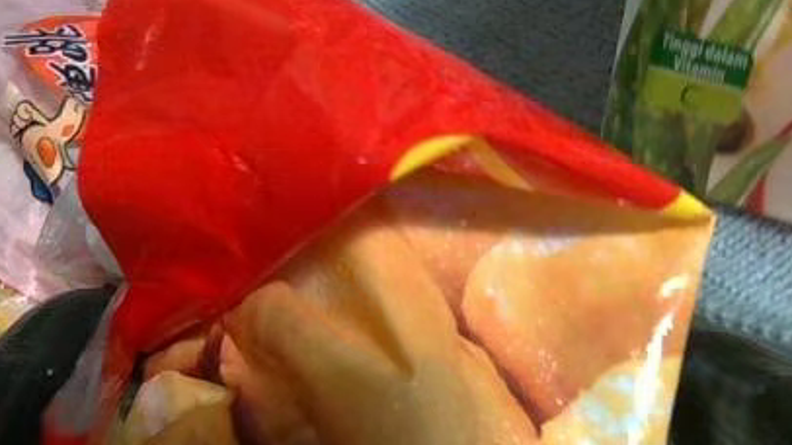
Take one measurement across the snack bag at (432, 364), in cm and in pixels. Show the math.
Real size ≈ 4.8 cm
Endpoints: (112, 316), (669, 400)
Size in pixels = sqrt((669 - 112)^2 + (400 - 316)^2) = 563 px
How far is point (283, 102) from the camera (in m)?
0.066
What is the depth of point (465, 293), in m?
0.065
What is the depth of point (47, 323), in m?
0.080
